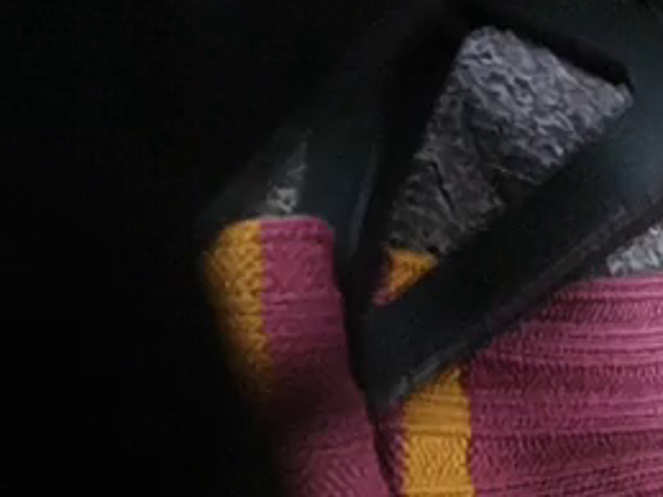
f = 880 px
<question>Tell me how far into the scene the point at (482,247) sits, measured from the camera. [cm] Number only.</question>
<answer>10.5</answer>
<question>Find the distance between the point at (331,185) and the camera. [cm] Number only.</question>
<answer>11.9</answer>
<question>How far away from the viewer does the point at (249,316) sit (cm)? Number only.</question>
<answer>10.5</answer>
